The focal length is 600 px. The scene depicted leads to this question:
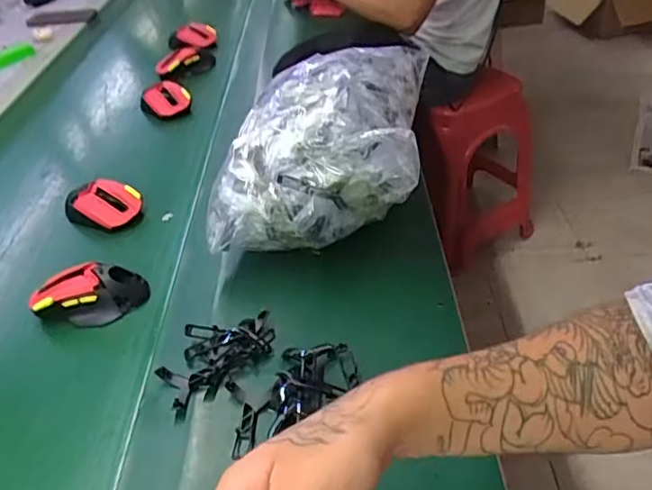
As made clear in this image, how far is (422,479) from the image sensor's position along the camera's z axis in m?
0.439

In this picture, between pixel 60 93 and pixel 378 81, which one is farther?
pixel 60 93

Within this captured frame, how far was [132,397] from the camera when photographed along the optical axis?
0.525 metres

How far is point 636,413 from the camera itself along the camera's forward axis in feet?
1.219

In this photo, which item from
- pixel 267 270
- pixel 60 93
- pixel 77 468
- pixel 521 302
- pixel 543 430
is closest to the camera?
pixel 543 430

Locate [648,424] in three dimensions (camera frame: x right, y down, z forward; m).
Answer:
(0.204, 0.113, 0.376)

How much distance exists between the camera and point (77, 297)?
0.598 m

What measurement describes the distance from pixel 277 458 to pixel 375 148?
0.310 meters

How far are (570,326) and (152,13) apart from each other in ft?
6.576

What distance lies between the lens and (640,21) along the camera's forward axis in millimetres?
1942

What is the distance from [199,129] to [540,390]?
2.217 feet

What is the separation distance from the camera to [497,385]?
1.173 ft

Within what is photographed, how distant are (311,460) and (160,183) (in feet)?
1.982

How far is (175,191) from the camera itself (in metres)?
0.804

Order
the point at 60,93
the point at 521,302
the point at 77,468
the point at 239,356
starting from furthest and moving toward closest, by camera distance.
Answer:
the point at 521,302 → the point at 60,93 → the point at 239,356 → the point at 77,468

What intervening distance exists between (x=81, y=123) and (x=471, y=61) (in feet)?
2.661

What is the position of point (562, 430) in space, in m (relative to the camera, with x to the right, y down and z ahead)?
(0.147, 0.115, 0.371)

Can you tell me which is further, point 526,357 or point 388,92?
point 388,92

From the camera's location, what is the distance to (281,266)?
64.7 cm

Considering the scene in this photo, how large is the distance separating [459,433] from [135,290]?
1.281 ft

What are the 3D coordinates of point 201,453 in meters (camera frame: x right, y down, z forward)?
(-0.100, 0.167, 0.478)

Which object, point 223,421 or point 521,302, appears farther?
point 521,302

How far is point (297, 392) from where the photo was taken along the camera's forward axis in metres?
0.504
